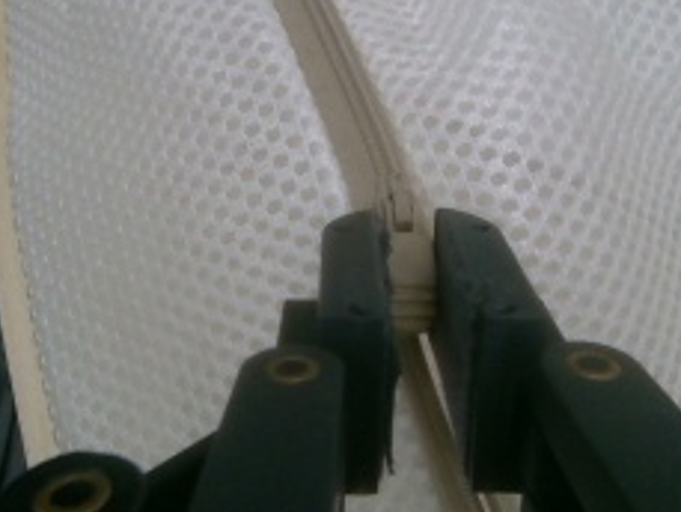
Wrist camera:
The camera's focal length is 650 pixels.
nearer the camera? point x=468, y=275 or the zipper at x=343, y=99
point x=468, y=275
